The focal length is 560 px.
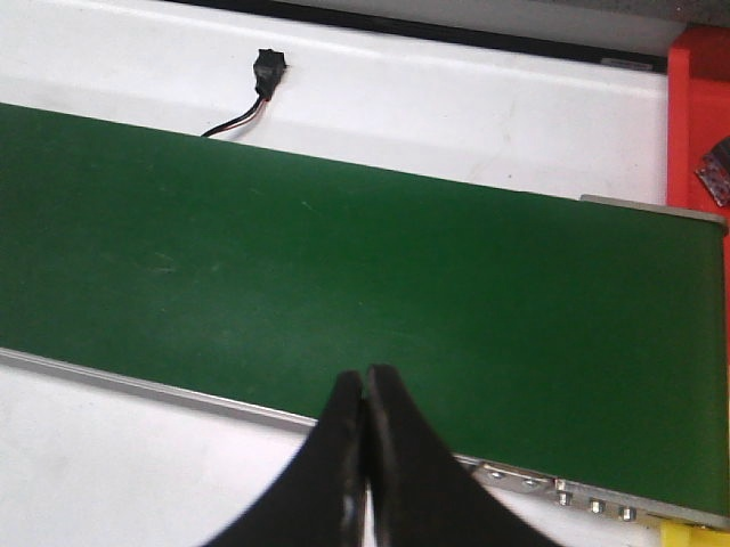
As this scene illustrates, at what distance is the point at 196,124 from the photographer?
0.434m

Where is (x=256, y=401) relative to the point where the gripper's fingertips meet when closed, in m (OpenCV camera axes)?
(-0.054, 0.037, 0.158)

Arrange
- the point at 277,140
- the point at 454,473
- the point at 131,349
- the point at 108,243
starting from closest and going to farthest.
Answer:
the point at 454,473 < the point at 131,349 < the point at 108,243 < the point at 277,140

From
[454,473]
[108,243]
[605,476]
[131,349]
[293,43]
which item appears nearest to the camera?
[454,473]

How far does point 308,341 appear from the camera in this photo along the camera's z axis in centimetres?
28.7

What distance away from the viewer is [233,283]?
30.1 centimetres

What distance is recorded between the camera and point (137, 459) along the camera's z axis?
33.0 cm

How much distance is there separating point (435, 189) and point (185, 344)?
15.9 centimetres

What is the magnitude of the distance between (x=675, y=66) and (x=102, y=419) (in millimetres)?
449

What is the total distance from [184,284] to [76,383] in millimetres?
113

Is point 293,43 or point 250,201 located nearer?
point 250,201

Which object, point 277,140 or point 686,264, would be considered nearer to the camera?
point 686,264

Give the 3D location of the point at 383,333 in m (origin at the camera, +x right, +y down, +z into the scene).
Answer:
(0.011, 0.037, 0.287)

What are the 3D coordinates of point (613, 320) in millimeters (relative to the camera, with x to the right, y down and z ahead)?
(127, 30, 285)

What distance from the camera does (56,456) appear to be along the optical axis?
0.333 metres

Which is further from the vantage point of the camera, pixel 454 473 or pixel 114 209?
pixel 114 209

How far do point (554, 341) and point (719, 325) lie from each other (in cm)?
8.3

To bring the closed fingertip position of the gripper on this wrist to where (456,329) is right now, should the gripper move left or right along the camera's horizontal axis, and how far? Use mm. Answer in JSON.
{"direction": "right", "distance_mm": 46}

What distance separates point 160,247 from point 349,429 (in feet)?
0.823

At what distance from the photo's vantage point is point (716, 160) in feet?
1.202

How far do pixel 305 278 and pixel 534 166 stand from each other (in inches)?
7.94

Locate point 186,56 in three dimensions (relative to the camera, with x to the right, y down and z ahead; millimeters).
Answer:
(-144, -168, 464)

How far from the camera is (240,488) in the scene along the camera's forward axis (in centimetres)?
32.2

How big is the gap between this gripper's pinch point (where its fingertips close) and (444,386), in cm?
16.6

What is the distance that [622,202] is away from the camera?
1.020ft

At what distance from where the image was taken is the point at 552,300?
0.291m

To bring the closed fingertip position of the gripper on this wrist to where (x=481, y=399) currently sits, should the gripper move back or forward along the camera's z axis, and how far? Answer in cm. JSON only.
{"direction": "forward", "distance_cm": 15.5}
